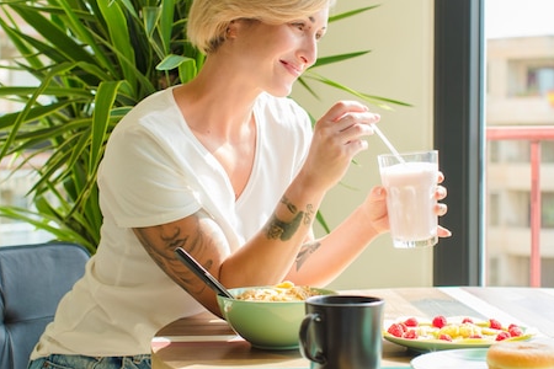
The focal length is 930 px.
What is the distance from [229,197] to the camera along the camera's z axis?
1668 mm

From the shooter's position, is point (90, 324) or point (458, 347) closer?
point (458, 347)

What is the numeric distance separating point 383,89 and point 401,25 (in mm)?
187

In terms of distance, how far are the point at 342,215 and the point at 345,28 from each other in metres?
0.54

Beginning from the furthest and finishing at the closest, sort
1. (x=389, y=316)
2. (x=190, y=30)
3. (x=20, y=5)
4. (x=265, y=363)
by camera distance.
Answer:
1. (x=20, y=5)
2. (x=190, y=30)
3. (x=389, y=316)
4. (x=265, y=363)

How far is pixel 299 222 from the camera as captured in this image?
4.91 ft

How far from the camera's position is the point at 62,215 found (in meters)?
2.81

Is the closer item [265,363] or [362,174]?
[265,363]

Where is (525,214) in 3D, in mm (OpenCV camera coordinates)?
(867, 105, 3255)

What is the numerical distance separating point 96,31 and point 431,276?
45.7 inches

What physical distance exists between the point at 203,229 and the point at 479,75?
4.50 ft

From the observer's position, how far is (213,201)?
1.60 m

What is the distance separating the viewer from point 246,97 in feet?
5.73

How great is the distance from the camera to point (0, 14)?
4.13m

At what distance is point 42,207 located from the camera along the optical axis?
284cm

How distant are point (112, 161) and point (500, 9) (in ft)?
5.13

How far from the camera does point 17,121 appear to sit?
2.42 metres

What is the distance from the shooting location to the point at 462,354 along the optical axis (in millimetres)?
1100

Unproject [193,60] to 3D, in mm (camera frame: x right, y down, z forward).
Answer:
(-210, -313, 2354)

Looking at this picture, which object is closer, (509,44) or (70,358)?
(70,358)

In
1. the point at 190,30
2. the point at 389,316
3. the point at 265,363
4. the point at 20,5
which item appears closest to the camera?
the point at 265,363

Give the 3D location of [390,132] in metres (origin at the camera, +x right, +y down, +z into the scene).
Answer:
(0.32, -0.15, 2.63)

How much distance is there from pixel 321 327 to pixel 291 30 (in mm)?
799
